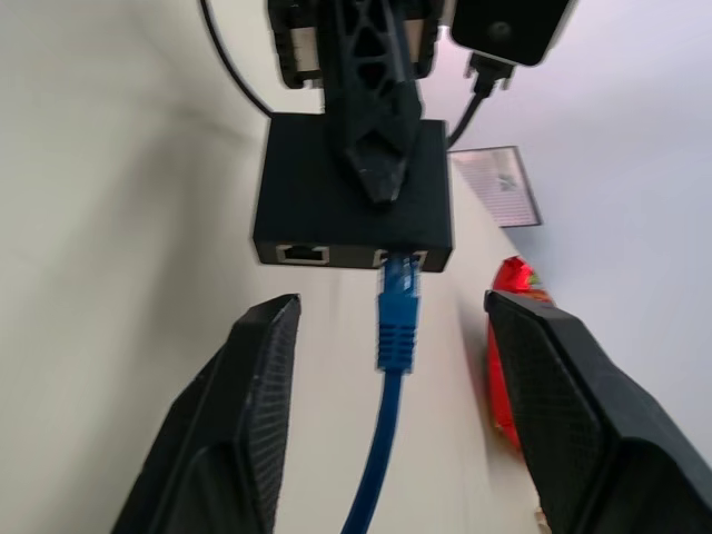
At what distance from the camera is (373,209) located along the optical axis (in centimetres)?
11.5

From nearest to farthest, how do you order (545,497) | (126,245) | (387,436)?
(545,497) → (387,436) → (126,245)

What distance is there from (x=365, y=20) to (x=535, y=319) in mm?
96

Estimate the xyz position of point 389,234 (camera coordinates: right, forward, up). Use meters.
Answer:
(0.010, 0.111, 0.008)

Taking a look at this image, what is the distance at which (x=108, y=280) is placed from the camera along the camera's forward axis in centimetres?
17.1

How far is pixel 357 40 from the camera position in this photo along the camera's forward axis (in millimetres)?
125

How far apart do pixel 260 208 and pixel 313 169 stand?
1.8cm

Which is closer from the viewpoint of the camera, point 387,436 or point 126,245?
point 387,436

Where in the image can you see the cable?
(397, 323)

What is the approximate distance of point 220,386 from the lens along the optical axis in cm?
6.6

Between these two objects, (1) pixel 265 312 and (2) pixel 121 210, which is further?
(2) pixel 121 210

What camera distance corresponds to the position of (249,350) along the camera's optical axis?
0.076 meters

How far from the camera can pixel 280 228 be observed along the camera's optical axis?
0.112 m

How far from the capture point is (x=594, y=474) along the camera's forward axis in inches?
2.41

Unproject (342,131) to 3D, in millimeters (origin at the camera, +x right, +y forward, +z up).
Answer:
(-2, 118, 36)

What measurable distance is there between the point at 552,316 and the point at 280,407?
0.055m

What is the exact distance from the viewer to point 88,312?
16.0 cm

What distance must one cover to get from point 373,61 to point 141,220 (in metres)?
0.130
